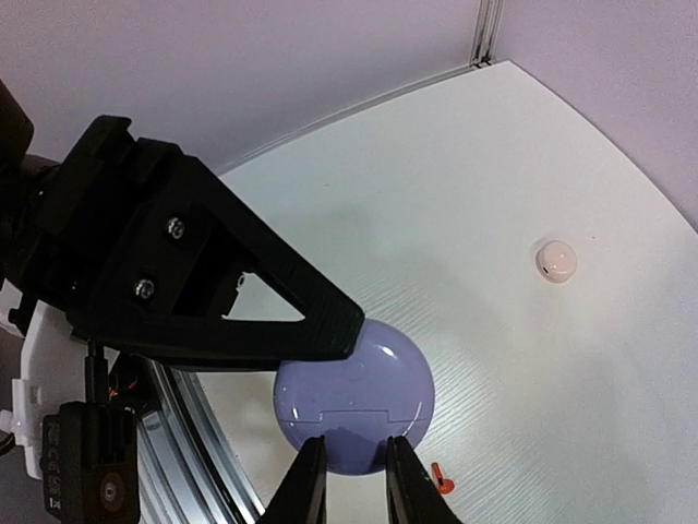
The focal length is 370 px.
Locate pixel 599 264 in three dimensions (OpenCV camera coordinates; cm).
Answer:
(31.3, 0.5, 39.7)

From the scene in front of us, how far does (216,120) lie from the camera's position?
0.486m

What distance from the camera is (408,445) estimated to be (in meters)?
0.084

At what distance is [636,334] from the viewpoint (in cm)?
35.0

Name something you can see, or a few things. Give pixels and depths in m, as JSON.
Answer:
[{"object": "small white round case", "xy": [557, 261], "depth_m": 0.382}]

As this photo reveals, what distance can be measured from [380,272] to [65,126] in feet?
1.407

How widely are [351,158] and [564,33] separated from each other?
0.429 metres

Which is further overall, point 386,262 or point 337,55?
point 337,55

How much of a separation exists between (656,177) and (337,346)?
0.633m

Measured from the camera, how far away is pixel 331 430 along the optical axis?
9.9cm

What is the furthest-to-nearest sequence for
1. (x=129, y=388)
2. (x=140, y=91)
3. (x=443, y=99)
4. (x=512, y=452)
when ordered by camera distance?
1. (x=443, y=99)
2. (x=140, y=91)
3. (x=129, y=388)
4. (x=512, y=452)

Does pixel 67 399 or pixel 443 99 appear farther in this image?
pixel 443 99

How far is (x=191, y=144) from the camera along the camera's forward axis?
49.2cm

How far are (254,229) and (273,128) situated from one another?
503mm

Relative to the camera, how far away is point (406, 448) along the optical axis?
0.083 metres

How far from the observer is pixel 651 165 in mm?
452

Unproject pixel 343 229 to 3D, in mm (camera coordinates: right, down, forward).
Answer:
(-9, -36, 435)

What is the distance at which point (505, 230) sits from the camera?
426 mm
